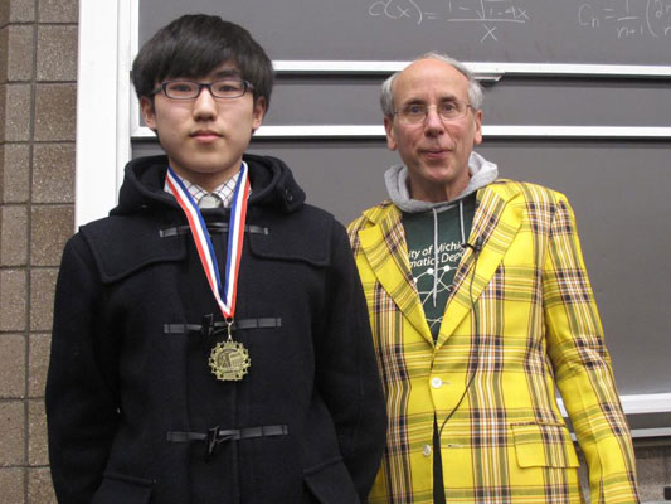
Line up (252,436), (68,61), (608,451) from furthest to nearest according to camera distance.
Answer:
(68,61), (608,451), (252,436)

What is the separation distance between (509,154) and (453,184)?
4.52 ft

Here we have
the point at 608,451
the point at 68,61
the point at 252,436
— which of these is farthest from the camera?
the point at 68,61

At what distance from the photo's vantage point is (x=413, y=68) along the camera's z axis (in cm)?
269

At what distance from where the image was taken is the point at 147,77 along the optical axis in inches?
86.8

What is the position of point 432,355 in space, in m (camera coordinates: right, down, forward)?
(0.25, 0.27, 2.43)

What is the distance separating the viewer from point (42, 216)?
3.70 m

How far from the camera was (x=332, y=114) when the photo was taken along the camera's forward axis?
12.9ft

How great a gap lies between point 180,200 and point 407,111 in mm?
841

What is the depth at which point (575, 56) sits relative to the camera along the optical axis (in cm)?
411

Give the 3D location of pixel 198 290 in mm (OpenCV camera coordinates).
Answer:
(-302, 84, 2056)

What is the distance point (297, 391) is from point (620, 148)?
8.27 feet

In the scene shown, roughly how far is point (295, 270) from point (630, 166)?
2402 mm

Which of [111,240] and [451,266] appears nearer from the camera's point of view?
[111,240]

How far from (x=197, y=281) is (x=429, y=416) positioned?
73 cm

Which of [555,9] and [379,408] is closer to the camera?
[379,408]

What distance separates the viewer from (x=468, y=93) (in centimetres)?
267

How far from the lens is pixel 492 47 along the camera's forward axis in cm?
405

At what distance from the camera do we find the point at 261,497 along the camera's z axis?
6.43 ft

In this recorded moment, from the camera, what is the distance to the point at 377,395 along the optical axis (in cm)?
224

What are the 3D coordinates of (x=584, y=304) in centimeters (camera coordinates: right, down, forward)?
(66, 14, 248)

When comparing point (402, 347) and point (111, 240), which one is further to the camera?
point (402, 347)

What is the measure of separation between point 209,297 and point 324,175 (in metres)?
1.89
